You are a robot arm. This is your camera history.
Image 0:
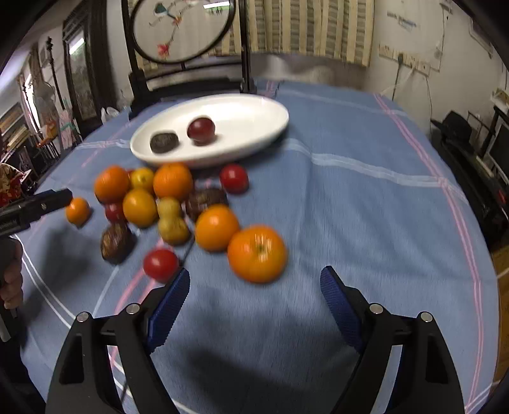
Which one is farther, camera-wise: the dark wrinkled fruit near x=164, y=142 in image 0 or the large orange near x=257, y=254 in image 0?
the dark wrinkled fruit

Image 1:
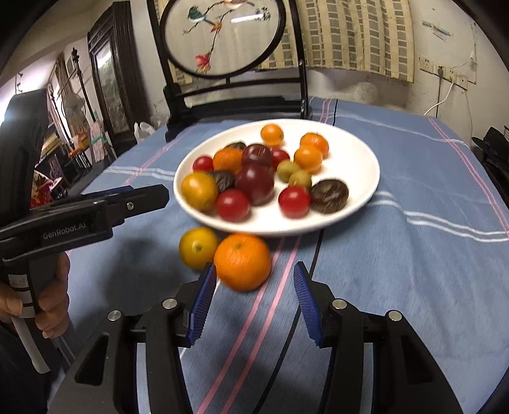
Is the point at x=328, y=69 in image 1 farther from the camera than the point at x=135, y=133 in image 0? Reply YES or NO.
YES

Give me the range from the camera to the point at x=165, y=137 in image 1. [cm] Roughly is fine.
45 cm

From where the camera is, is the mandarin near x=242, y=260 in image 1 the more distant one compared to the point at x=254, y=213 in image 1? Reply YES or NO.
NO

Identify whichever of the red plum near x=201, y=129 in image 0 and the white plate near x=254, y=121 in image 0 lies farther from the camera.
the white plate

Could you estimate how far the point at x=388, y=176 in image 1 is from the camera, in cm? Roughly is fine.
23 cm

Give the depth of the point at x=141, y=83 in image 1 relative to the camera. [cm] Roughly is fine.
115 cm

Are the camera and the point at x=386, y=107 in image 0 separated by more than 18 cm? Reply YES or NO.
YES

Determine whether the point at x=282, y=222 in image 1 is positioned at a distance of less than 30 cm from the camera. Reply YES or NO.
YES

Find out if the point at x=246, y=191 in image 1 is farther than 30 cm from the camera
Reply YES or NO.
NO

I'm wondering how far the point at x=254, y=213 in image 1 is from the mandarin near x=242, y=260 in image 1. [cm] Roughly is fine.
7 cm

